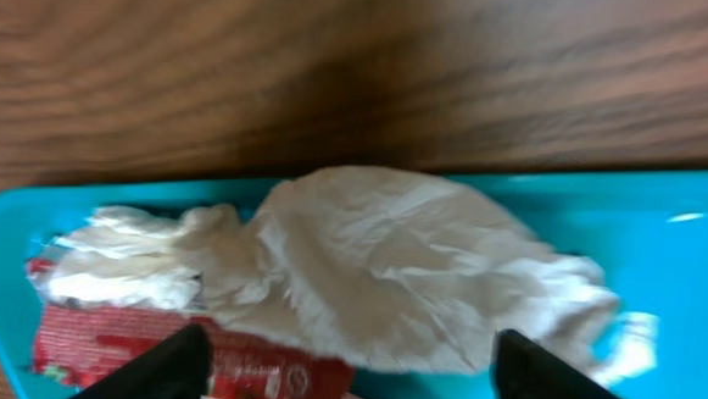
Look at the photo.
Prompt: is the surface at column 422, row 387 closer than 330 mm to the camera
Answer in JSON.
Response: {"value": true}

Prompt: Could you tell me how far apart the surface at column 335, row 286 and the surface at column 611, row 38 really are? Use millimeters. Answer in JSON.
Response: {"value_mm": 100}

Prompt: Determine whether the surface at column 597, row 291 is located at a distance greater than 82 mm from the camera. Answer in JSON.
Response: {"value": true}

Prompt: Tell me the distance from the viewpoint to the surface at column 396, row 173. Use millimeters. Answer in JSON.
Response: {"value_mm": 108}

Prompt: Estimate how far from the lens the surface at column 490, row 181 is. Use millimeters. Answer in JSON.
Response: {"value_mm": 119}

